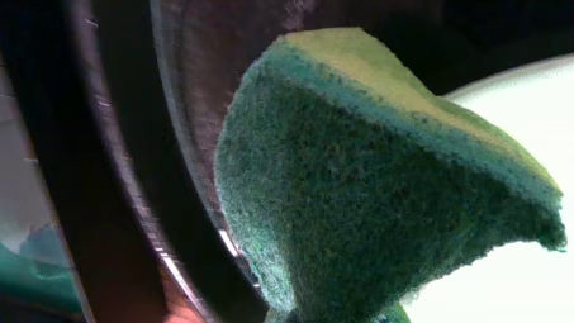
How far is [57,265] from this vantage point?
22.2 centimetres

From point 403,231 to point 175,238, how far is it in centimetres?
10.6

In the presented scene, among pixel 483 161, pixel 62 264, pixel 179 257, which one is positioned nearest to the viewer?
pixel 483 161

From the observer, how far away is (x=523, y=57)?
0.099 m

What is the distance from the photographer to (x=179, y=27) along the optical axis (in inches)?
5.30

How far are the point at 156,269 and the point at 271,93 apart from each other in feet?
0.468

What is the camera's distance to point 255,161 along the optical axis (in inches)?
3.17

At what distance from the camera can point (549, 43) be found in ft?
0.314

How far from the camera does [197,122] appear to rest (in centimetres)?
14.6

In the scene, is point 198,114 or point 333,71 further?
point 198,114

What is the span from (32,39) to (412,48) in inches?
4.27

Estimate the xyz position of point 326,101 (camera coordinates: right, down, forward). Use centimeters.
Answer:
(0.7, -1.0, 7.0)

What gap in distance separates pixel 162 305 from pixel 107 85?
0.370 feet

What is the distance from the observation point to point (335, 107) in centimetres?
7.0

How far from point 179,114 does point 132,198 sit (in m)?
0.034

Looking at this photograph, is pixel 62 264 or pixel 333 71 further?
pixel 62 264

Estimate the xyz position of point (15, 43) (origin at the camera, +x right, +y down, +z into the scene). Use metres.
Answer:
(-0.075, -0.033, 0.124)

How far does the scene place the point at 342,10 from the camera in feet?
0.372

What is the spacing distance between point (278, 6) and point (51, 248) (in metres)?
0.176

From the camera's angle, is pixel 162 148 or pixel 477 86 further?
pixel 162 148

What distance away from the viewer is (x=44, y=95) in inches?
5.21

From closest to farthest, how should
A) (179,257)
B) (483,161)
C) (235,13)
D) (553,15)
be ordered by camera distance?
(483,161)
(553,15)
(235,13)
(179,257)

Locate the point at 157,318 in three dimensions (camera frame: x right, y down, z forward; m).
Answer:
(-0.061, 0.074, 0.197)
